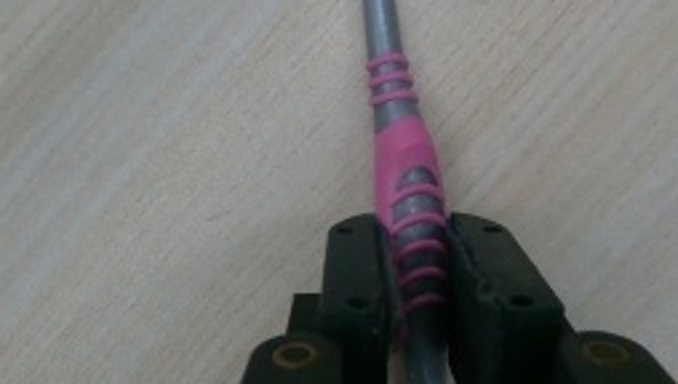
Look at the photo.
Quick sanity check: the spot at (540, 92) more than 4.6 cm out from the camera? Yes
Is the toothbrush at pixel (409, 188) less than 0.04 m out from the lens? No
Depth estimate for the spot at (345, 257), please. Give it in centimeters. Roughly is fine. 8 cm
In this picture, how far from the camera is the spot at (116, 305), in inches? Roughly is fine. 5 in
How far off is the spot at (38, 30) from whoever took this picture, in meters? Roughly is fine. 0.12 m
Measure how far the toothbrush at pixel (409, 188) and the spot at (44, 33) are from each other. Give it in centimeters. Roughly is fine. 8 cm
